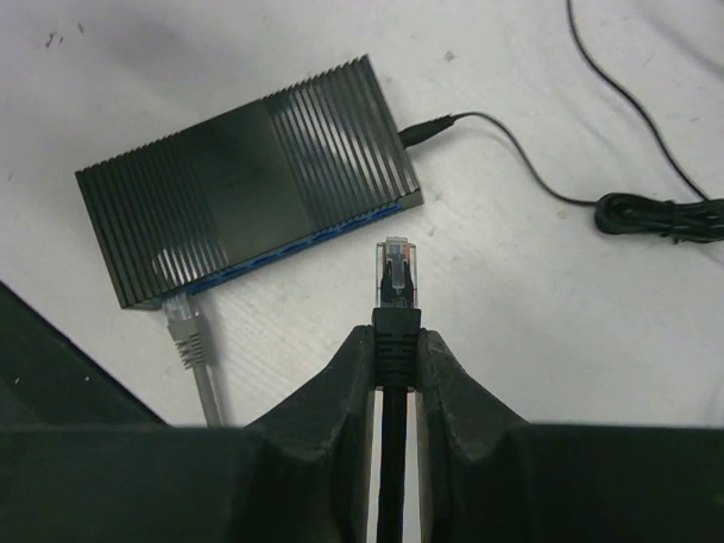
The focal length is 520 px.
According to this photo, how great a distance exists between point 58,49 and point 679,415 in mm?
350

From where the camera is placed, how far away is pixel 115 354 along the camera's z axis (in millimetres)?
257

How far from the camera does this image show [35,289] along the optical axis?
0.868 feet

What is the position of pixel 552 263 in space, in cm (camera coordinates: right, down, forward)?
(8.9, -0.4, 23.4)

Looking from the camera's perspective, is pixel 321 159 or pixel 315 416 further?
pixel 321 159

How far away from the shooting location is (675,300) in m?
0.225

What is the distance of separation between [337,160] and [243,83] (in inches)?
2.95

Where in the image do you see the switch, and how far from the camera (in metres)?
(244, 170), 0.228 metres

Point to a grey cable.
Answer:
(182, 326)

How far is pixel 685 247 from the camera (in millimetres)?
226

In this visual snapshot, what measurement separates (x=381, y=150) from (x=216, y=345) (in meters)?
0.120

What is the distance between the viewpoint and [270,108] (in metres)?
0.229

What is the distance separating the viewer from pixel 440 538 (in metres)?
0.061

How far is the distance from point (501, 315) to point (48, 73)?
10.06 inches

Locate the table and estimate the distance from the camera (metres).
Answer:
[619,349], 0.227 metres

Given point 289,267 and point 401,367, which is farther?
point 289,267

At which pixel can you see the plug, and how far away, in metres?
(394, 271), 0.146 metres

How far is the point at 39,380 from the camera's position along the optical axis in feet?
0.853

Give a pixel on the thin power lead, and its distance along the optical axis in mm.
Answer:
[522, 151], 239 mm

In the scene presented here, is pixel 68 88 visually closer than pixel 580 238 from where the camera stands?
No

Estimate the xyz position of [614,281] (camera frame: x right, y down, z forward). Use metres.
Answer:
(0.117, 0.004, 0.229)

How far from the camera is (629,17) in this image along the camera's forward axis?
9.37 inches
